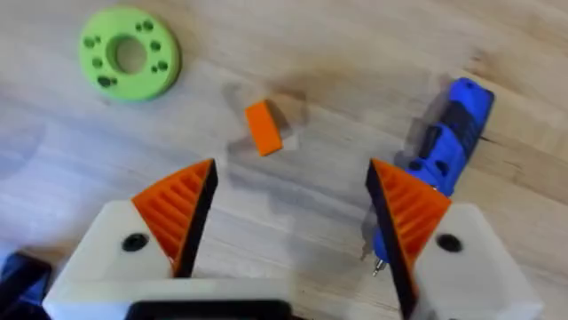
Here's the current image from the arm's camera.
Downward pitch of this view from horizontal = 77°
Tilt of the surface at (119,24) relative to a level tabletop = 4°
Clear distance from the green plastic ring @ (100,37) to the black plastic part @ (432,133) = 25 centimetres
